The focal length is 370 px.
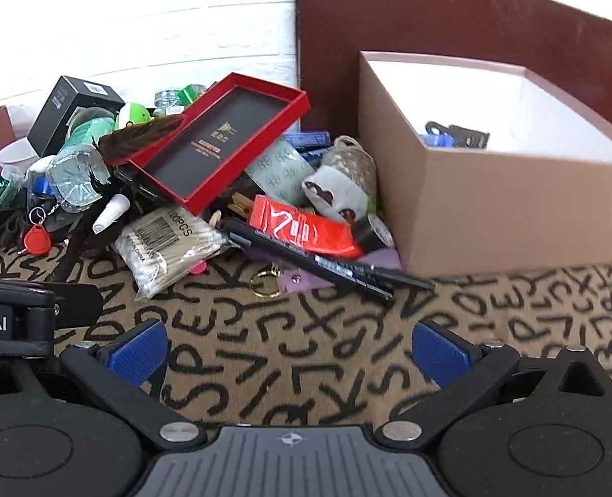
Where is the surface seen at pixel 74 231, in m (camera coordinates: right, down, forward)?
(-0.195, -0.013, 0.279)

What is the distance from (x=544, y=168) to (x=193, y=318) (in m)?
0.29

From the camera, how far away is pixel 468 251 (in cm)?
28.9

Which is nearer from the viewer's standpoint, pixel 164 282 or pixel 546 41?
pixel 164 282

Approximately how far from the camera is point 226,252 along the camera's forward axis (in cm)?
33.5

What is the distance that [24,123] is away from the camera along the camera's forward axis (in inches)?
18.99

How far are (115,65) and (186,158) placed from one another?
28.9 centimetres

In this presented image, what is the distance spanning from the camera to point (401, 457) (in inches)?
2.03

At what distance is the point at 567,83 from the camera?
475mm

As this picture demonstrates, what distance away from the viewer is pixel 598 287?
0.29 meters

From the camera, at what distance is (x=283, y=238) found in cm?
30.2

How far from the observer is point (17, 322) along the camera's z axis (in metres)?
0.08

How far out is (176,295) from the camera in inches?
11.41

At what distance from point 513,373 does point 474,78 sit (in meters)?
0.52

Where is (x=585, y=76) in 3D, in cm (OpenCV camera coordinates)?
(48.0, -28.2, 46.4)

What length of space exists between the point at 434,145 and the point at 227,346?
10.97 inches

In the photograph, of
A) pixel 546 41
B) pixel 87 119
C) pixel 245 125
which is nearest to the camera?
pixel 245 125

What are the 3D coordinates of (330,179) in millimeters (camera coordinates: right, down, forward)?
(21, -60, 328)

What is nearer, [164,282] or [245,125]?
[164,282]

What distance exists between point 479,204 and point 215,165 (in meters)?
0.21

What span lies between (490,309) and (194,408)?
0.23 meters

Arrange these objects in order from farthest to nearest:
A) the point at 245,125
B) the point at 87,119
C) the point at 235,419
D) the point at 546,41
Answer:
1. the point at 546,41
2. the point at 87,119
3. the point at 245,125
4. the point at 235,419

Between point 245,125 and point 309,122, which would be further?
point 309,122
